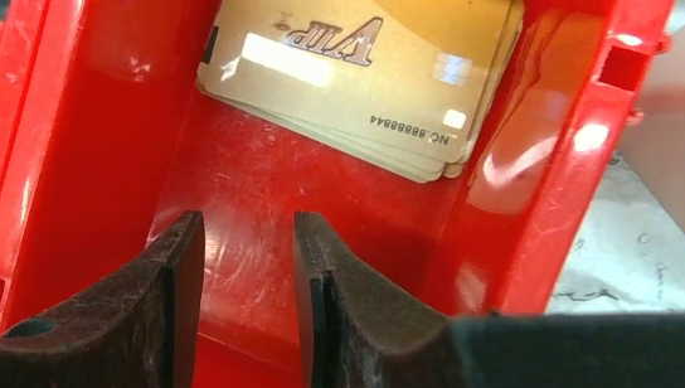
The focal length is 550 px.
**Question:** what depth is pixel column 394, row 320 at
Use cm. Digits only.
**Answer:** 7.8

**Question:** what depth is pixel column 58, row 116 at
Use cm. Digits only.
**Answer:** 11.6

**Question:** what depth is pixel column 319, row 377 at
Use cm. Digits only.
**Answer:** 9.7

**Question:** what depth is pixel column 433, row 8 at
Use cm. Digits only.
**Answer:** 17.1

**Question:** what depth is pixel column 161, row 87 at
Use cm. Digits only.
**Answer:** 16.1

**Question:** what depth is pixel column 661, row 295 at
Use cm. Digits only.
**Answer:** 18.8

